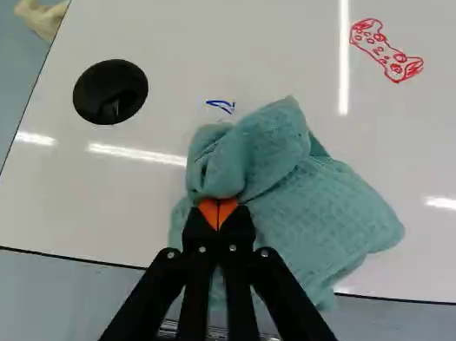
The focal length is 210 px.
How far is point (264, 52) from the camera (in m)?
0.258
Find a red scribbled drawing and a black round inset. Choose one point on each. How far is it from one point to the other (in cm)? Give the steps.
Red scribbled drawing: pixel (386, 49), depth ≈ 25.8 cm
Black round inset: pixel (109, 90), depth ≈ 24.6 cm
Gap across the image ≈ 34.9 cm
Depth gap = 25.8 − 24.6 = 1.2 cm
Distance = √(gap across the image² + depth gap²) = √(34.9² + 1.2²) = 34.9 cm
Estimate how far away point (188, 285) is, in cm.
10.5
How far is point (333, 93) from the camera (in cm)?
24.3
